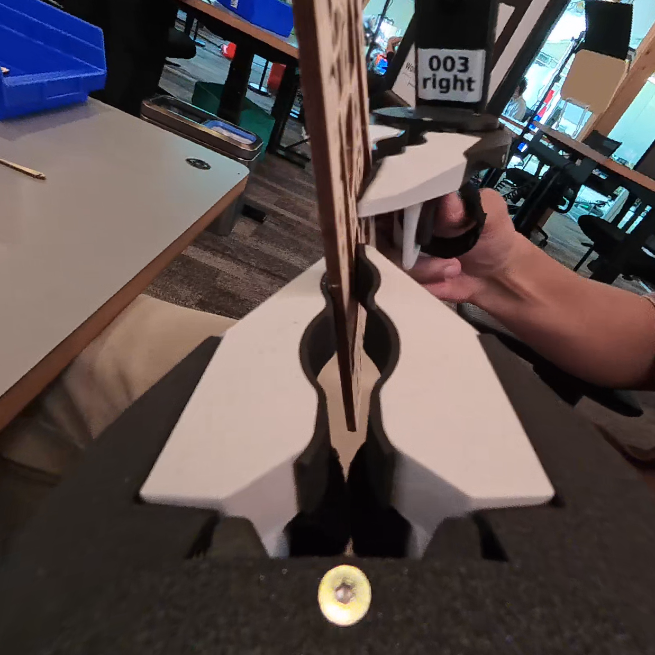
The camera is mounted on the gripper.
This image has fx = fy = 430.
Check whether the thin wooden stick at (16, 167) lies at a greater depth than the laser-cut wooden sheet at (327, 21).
Yes.
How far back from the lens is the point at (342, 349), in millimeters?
~126 mm.
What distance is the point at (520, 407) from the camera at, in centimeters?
~7.8 cm.
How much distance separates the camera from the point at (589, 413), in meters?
~0.603 m.
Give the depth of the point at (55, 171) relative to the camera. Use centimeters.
~46.3 cm.
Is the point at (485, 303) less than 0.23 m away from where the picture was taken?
No.
